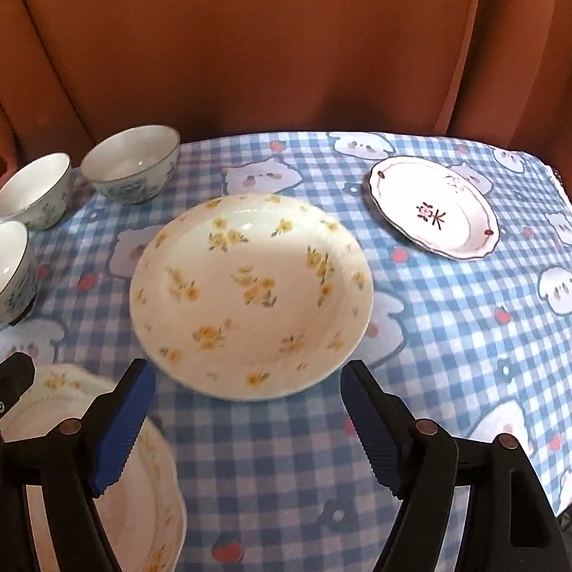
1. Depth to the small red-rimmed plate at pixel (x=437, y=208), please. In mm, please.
332 mm
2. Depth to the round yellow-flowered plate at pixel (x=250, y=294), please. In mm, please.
277 mm
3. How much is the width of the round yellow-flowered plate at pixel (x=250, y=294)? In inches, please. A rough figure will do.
8 in
